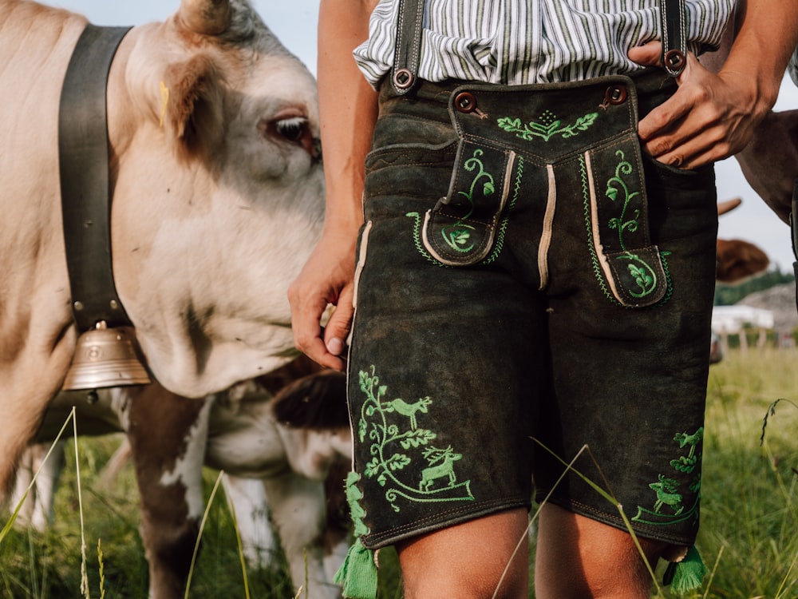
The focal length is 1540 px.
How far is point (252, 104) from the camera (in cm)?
245.0
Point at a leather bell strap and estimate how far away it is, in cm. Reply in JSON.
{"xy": [89, 178], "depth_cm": 236.4}
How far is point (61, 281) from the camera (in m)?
2.379
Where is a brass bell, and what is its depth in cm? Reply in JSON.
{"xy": [105, 360], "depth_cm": 237.0}
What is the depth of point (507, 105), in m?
1.507
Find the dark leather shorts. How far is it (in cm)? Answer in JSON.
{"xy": [531, 311], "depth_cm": 153.3}
